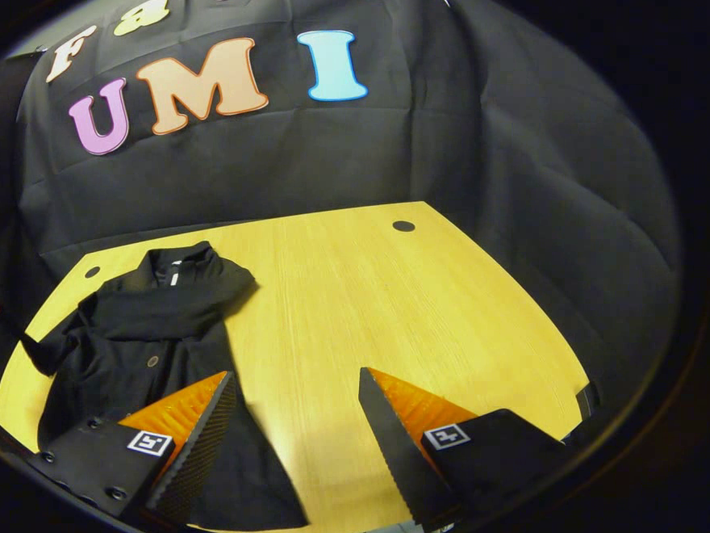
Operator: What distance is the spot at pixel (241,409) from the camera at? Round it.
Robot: 24 cm.
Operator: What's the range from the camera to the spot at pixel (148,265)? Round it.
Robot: 45 cm.
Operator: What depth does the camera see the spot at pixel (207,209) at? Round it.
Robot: 74 cm.
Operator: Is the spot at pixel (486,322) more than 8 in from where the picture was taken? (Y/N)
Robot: Y.
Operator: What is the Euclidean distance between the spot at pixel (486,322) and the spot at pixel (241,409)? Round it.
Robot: 37 cm.
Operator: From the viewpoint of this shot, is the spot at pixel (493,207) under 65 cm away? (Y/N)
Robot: N.
